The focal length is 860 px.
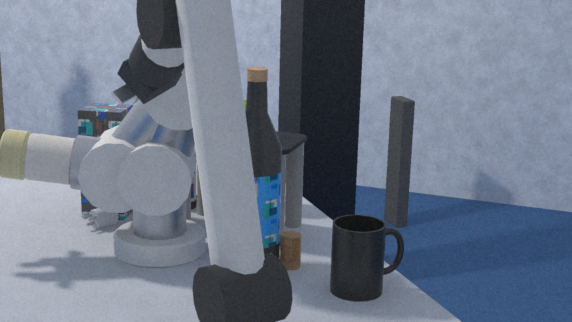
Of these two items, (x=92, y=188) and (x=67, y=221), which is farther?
(x=67, y=221)

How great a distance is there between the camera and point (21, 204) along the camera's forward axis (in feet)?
5.15

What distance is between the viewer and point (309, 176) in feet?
9.08

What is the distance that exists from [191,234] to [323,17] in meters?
1.44

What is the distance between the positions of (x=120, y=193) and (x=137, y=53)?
28.2 cm

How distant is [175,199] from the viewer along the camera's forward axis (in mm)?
1276

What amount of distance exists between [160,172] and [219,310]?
0.37m

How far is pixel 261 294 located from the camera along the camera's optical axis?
95.5 centimetres

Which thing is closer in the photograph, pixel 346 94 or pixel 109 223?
pixel 109 223

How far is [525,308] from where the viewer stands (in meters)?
2.81

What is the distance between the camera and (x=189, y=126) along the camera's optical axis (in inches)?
49.12

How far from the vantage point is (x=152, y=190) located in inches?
50.05

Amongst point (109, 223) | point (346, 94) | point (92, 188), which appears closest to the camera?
point (92, 188)

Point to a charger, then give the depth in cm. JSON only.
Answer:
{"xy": [101, 218], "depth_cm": 144.2}

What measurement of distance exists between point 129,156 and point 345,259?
0.35 m

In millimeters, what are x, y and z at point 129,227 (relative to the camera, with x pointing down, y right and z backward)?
(104, -246, -1364)

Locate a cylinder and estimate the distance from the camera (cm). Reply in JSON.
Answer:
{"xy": [290, 250], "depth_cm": 129.1}

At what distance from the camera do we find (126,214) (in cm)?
150.4

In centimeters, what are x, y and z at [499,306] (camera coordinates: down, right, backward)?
(47.7, 69.8, -282.4)

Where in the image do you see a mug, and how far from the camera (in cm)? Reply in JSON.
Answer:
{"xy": [361, 257], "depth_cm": 118.0}
